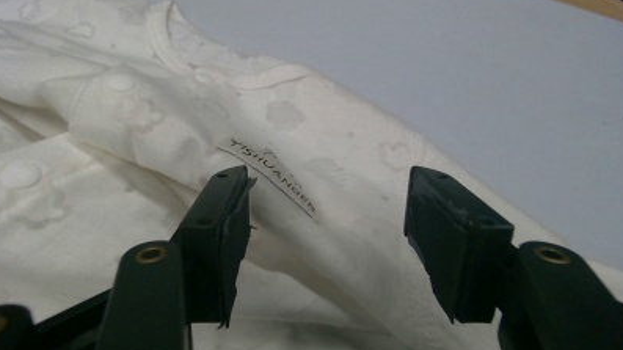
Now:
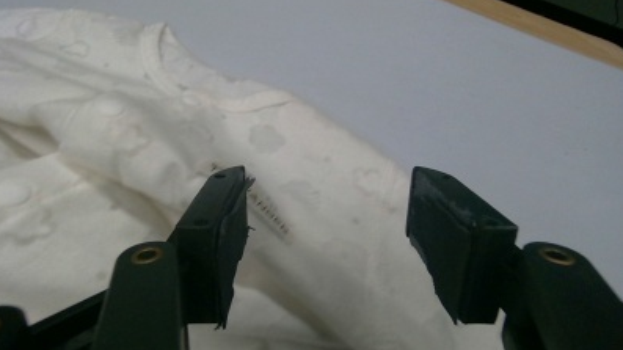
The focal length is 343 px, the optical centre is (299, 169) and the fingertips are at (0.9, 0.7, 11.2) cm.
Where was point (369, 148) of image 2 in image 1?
[395, 122]
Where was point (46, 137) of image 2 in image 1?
[54, 119]
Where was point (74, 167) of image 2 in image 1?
[85, 147]
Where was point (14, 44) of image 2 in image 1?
[18, 26]
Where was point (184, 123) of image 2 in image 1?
[198, 100]
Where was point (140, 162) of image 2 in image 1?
[155, 139]
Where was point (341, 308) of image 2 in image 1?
[376, 289]
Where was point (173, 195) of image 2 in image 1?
[191, 173]
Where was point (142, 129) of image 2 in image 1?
[154, 104]
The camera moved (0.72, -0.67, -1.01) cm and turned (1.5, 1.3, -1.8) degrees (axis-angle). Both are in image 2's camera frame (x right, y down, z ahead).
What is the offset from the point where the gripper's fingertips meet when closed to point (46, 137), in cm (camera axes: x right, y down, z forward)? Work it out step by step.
Same point in image 1: (54, 119)
Lens distortion: small
Corrected for the turn = (54, 119) rotated by (-1.5, -1.3, 1.8) degrees = (45, 120)
Parallax in y = 120 - 137 = -17 px
Pixels from centre = 120 - 169 = -49 px
Depth = (focal length · move down - pixels from centre · move ahead) / parallax = (343 · (-0.67) - (-49) · (-1.01)) / (-17) = (-229.81 - 49.49) / (-17) = -279.3 / (-17) = 16.4 cm
Right of the camera = (x - centre x) · depth / focal length = (46 - 299) · 16.4 / 343 = -12.1 cm
Down from the camera = (y - centre y) · depth / focal length = (137 - 169) · 16.4 / 343 = -1.5 cm
From the fingertips = (right, down, depth) - fingertips = (-12.1, -1.5, 16.4) - (0.9, 0.7, 11.2) = (-13.0, -2.2, 5.2) cm
If I closed now, would that point be between the fingertips? no
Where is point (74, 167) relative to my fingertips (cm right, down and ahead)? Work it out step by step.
Same point in image 1: (85, 147)
Lens distortion: small
Corrected for the turn = (85, 147) rotated by (-1.5, -1.3, 1.8) degrees = (75, 149)
Parallax in y = 149 - 167 = -18 px
Pixels from centre = 149 - 169 = -20 px
Depth = (focal length · move down - pixels from centre · move ahead) / parallax = (343 · (-0.67) - (-20) · (-1.01)) / (-18) = (-229.81 - 20.2) / (-18) = -250.01 / (-18) = 13.9 cm
Right of the camera = (x - centre x) · depth / focal length = (74 - 299) · 13.9 / 343 = -9.1 cm
Down from the camera = (y - centre y) · depth / focal length = (167 - 169) · 13.9 / 343 = -0.1 cm
From the fingertips = (right, down, depth) - fingertips = (-9.1, -0.1, 13.9) - (0.9, 0.7, 11.2) = (-10.0, -0.8, 2.7) cm
If I closed now, would that point be between the fingertips? no
